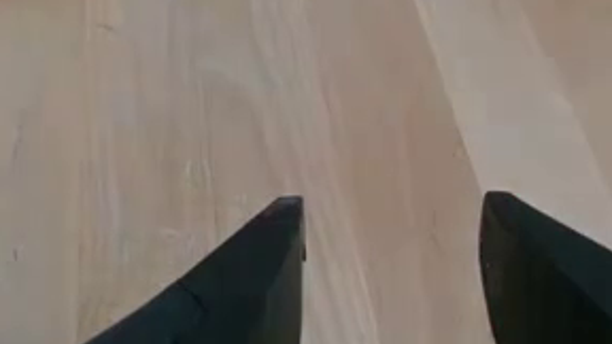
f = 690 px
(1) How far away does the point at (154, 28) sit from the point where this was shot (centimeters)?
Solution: approximately 28.6 cm
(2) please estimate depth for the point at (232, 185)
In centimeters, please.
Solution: approximately 24.9 cm
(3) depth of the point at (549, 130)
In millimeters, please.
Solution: approximately 260 mm
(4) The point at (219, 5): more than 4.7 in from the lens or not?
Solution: yes
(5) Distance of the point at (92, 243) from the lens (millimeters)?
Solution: approximately 238 mm
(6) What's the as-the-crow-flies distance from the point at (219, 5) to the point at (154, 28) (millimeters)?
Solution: approximately 30 mm
